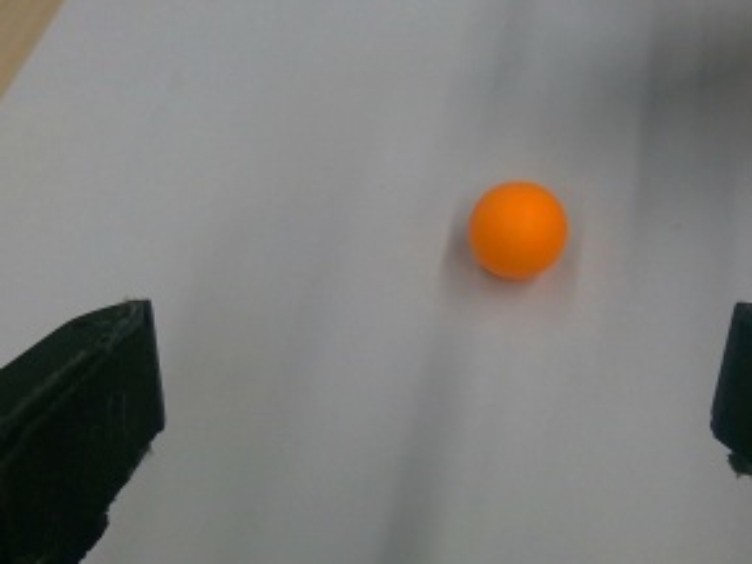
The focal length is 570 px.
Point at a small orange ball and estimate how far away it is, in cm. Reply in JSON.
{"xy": [518, 231], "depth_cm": 21.6}
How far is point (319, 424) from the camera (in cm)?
23.1
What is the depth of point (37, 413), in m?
0.060
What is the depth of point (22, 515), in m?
0.057
